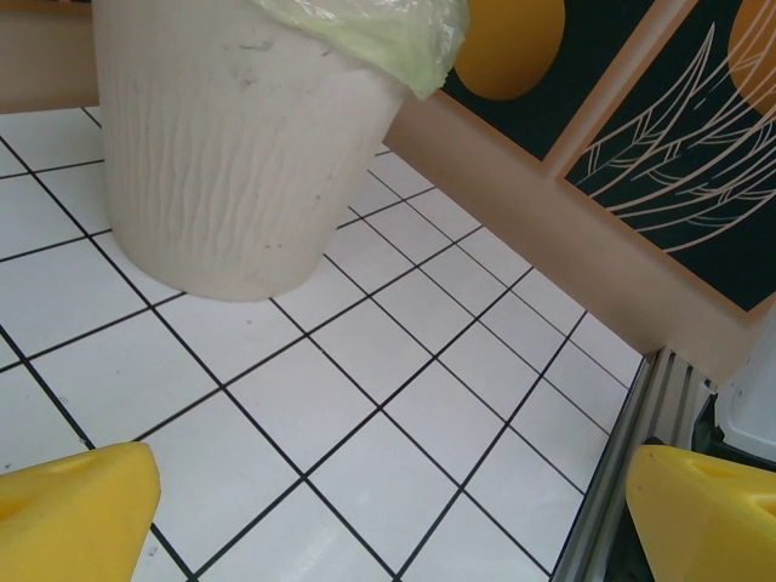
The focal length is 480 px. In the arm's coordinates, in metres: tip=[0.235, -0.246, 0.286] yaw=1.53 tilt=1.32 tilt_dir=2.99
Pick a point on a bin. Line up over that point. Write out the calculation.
Bin: pixel (244, 127)
Where the gripper would land: below the image
Offset right in the image ≈ -0.071 m
Offset up in the image ≈ 0.260 m
Image right, in the arm's axes = (cos(yaw), sin(yaw)) = (cos(1.53), sin(1.53)) = (0.041, 0.999)
Image up, in the arm's axes = (-sin(yaw), cos(yaw)) = (-0.999, 0.041)
Move = offset right · image right + offset up · image up = -0.071 · (0.041, 0.999) + 0.260 · (-0.999, 0.041) = (-0.263, -0.060) m
New position = tip + move = (0.235, -0.246) + (-0.263, -0.060) = (-0.028, -0.306) m
Length of the move = √((-0.263)² + (-0.060)²) = 0.270 m
Lined up already (within 0.02 m)? 0.270 ≥ 0.02, so no
